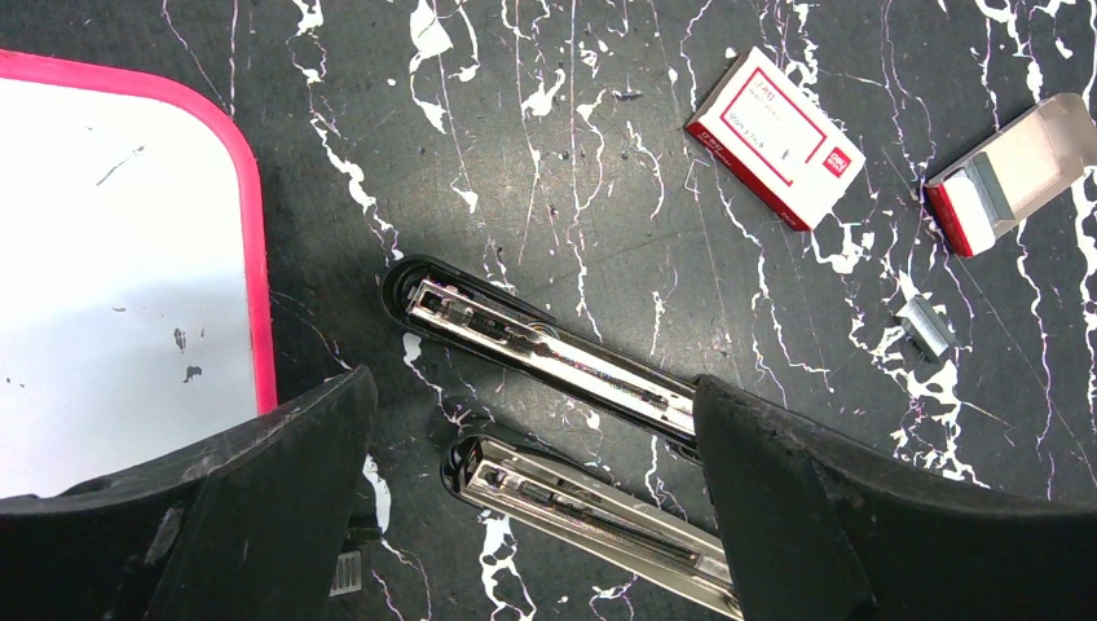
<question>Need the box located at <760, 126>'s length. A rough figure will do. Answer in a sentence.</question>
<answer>I'd guess 7 cm.</answer>
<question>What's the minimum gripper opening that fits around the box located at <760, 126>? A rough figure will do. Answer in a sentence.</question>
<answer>That'd be about 4 cm.</answer>
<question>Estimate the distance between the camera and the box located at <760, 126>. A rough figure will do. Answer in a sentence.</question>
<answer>That's 22 cm.</answer>
